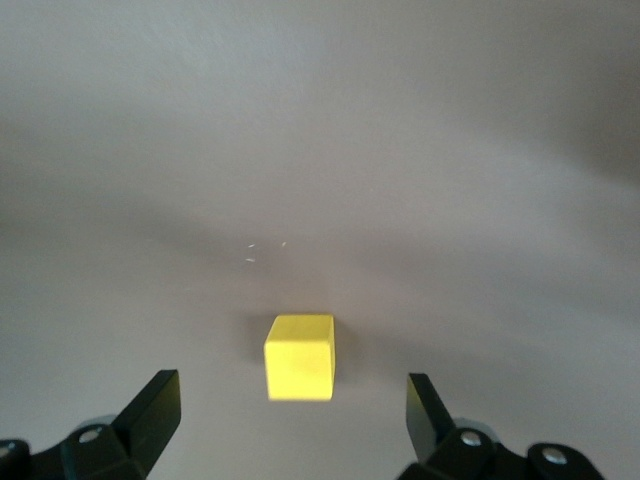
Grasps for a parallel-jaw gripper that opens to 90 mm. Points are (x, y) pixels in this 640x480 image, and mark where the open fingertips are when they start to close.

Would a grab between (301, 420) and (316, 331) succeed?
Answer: No

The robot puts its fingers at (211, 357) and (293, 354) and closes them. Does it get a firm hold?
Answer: No

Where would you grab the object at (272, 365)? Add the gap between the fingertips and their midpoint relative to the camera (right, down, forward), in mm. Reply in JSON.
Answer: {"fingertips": [[261, 350], [346, 350]], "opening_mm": 71, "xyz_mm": [-16, 90, 320]}

